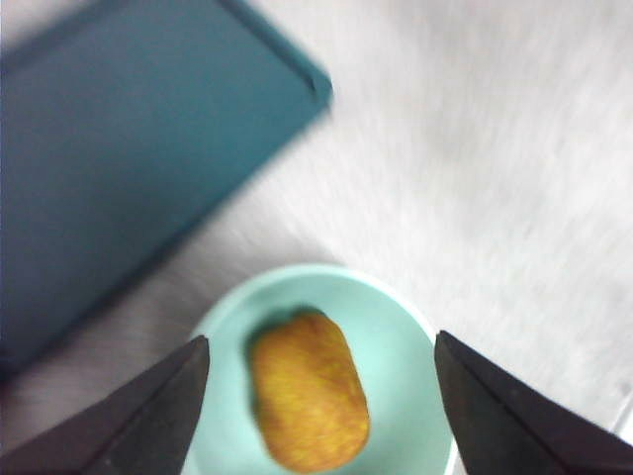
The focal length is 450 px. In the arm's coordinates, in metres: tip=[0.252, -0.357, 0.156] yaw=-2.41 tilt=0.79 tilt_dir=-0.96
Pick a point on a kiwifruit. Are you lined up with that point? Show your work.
Kiwifruit: pixel (309, 391)
Going straight down, the gripper lands at: (303, 383)
Gap right in the picture ≈ 0.002 m
Gap up in the picture ≈ -0.003 m
Picture right, in the arm's axes = (cos(yaw), sin(yaw)) = (cos(-2.41), sin(-2.41)) = (-0.744, -0.668)
Picture up, in the arm's axes = (-sin(yaw), cos(yaw)) = (0.668, -0.744)
Move = gap right × picture right + gap up × picture up = 0.002 × (-0.744, -0.668) + (-0.003) × (0.668, -0.744) = (-0.003, 0.001) m
Goal = tip + move = (0.252, -0.357) + (-0.003, 0.001) = (0.249, -0.356) m
Distance to move = √((-0.003)² + 0.001²) = 0.003 m
Lined up (within 0.02 m)? 0.003 < 0.02, so yes
